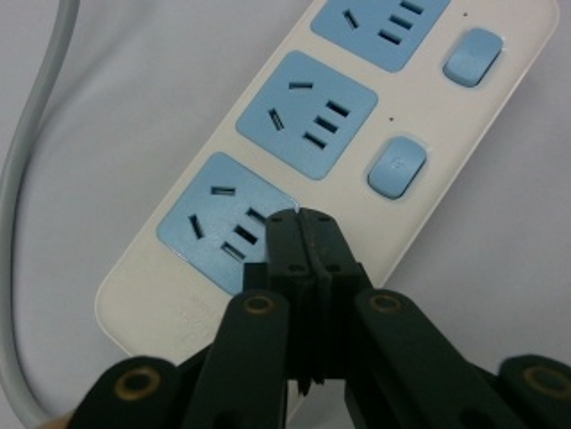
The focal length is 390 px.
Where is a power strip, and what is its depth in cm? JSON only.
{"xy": [345, 138], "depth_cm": 11.9}
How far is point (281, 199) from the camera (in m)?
0.118
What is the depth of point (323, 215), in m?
0.113
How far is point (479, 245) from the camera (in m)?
0.134
